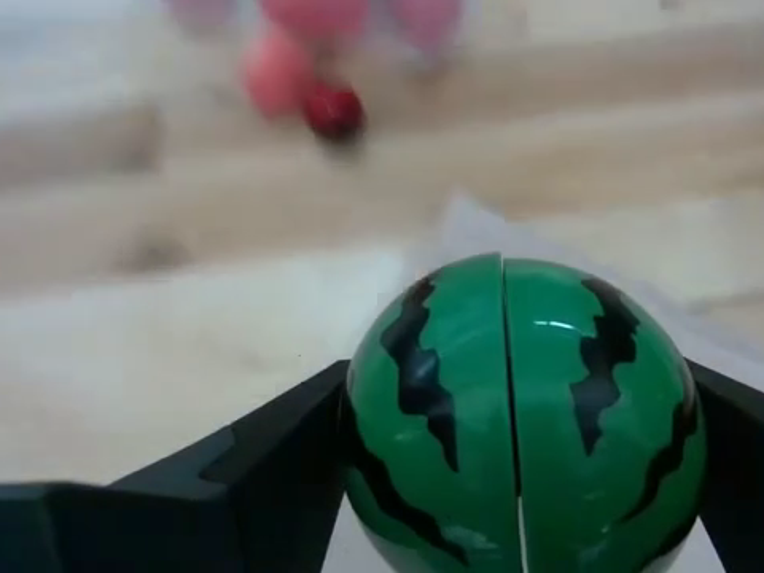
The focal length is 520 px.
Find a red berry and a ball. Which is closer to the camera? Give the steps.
Red berry: pixel (335, 113), depth ≈ 19.1 cm
Ball: pixel (522, 406), depth ≈ 6.7 cm
Comparison: 6.7 < 19.1
Closer: ball
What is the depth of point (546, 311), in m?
0.074
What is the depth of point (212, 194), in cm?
19.9
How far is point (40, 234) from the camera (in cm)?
19.2
